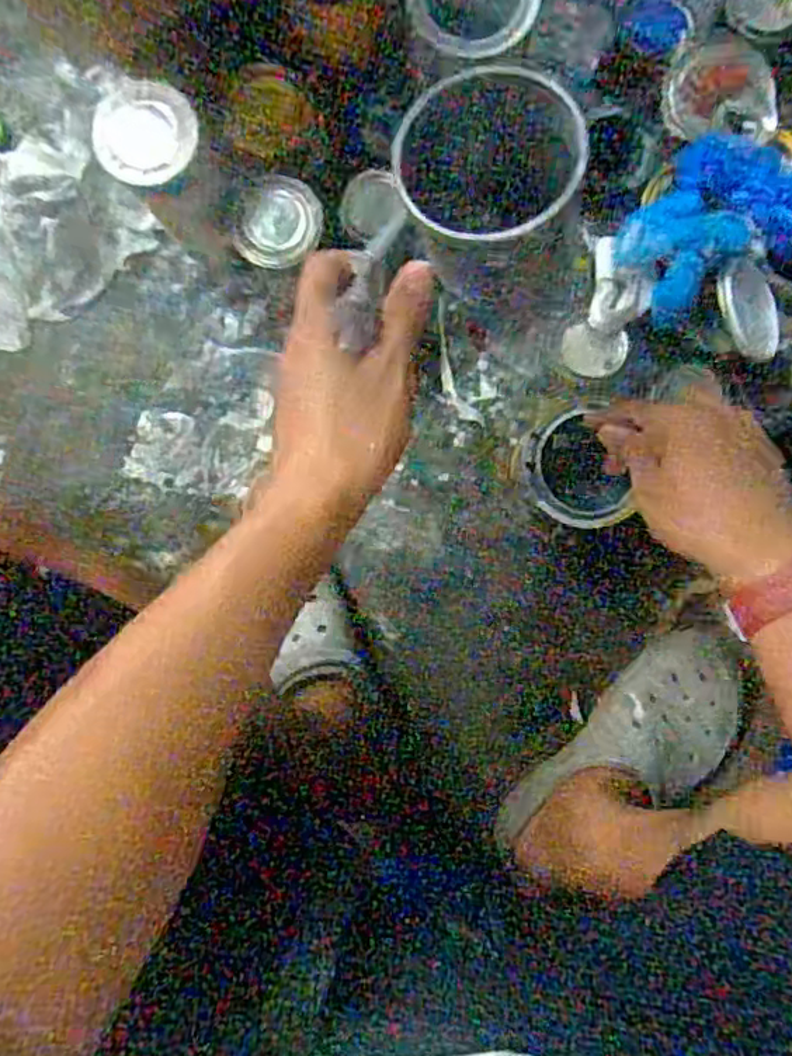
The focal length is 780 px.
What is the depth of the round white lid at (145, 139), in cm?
56.2
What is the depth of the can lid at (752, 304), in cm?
67.3
